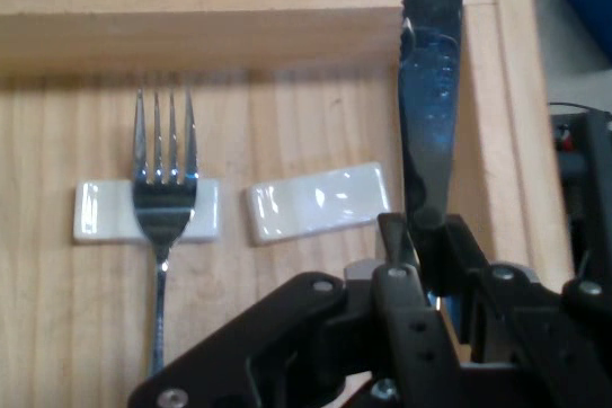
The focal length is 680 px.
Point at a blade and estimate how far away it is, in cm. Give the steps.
Position in the image: (432, 73)
Edges: (400, 48), (460, 51)
Apparent size = √((460 − 400)² + (51 − 48)²) = 60 px
True size ≈ 1.5 cm
Depth = focal length × true size ÷ apparent size = 680 × 1.5 ÷ 60 = 17.0 cm
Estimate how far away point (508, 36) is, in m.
0.32
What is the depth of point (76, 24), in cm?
31.9
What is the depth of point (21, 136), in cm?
38.1
